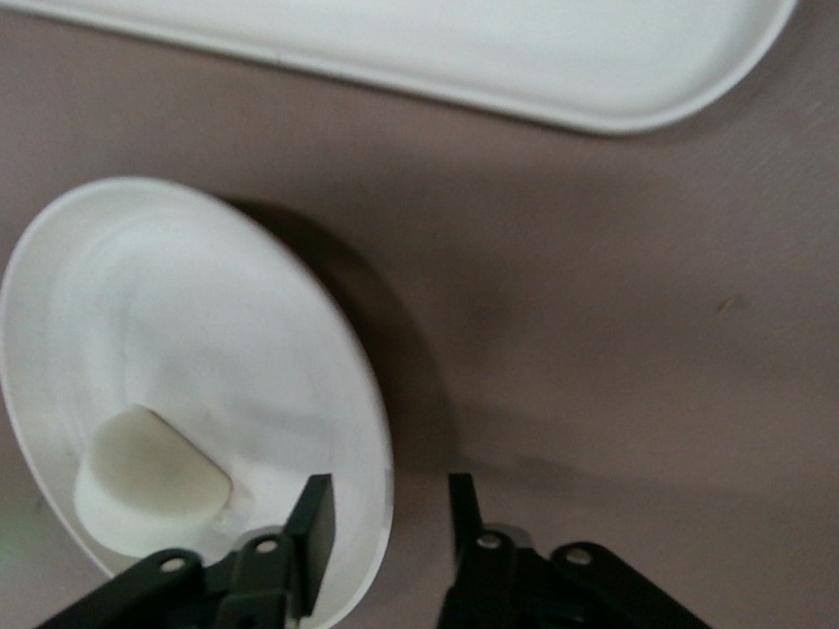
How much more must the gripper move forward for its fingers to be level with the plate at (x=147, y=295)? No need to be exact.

I'd say 6 cm.

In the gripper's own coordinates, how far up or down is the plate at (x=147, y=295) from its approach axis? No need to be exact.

The gripper should go 6 cm up.

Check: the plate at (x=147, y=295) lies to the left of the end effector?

yes

